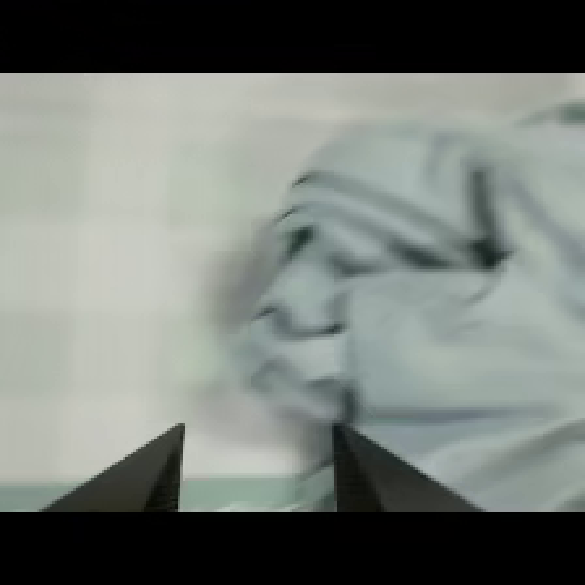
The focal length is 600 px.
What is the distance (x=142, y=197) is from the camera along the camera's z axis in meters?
0.271

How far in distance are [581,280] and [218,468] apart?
205 millimetres

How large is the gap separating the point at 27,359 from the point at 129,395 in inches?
1.91

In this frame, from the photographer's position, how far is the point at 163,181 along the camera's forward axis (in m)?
0.272

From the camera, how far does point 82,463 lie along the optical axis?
0.901 ft

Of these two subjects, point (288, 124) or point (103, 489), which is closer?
point (103, 489)

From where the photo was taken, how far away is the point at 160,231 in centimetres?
27.4

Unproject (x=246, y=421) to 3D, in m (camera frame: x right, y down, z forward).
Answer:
(-0.003, 0.046, 0.286)

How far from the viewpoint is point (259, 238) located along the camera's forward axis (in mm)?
283

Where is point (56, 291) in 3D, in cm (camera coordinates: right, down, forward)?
(-9.0, -1.5, 27.2)

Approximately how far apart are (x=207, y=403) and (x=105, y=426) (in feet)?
0.158

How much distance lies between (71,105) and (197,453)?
16.6cm

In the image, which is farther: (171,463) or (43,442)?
(43,442)

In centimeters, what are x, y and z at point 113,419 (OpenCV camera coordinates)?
(-6.5, 4.4, 27.7)

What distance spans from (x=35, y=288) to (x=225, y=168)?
0.336 ft

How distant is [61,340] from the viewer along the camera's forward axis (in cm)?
27.5

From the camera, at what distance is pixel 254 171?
0.276m

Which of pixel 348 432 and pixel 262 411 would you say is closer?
pixel 348 432

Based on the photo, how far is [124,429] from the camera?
27.8 centimetres

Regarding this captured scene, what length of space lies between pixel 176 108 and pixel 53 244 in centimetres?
8.2

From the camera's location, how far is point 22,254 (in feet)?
0.882
